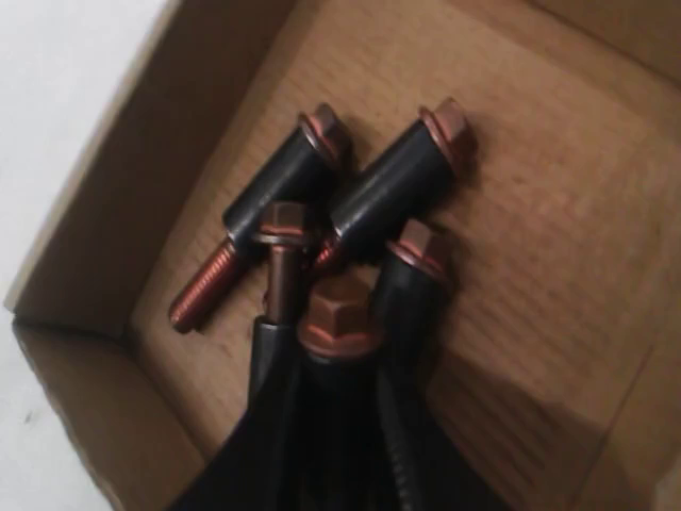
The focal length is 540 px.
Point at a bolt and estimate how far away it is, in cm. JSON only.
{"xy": [301, 172], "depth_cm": 16.1}
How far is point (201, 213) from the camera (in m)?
0.193
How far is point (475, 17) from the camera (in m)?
0.162
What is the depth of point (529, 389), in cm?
14.5
